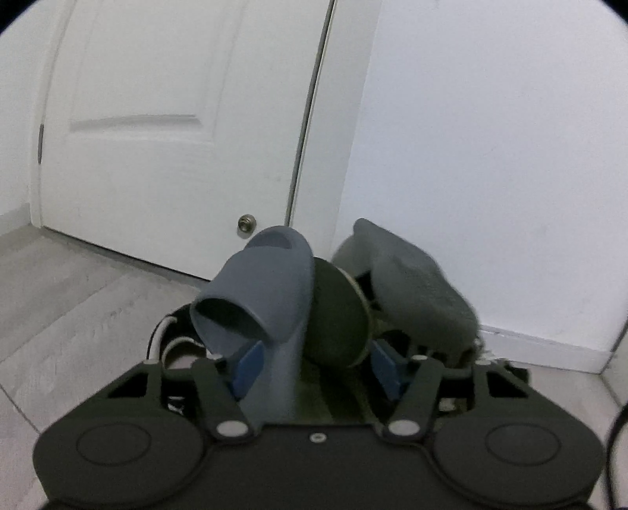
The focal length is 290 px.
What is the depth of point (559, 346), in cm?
43.3
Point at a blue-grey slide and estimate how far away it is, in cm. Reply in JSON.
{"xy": [271, 286], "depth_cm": 24.4}
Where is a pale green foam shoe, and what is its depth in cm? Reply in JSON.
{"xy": [334, 314], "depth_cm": 24.7}
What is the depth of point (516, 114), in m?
0.318
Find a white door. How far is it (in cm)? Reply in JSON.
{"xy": [177, 118], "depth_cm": 39.9}
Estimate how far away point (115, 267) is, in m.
0.502
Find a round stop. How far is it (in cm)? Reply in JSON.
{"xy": [246, 226], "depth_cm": 45.1}
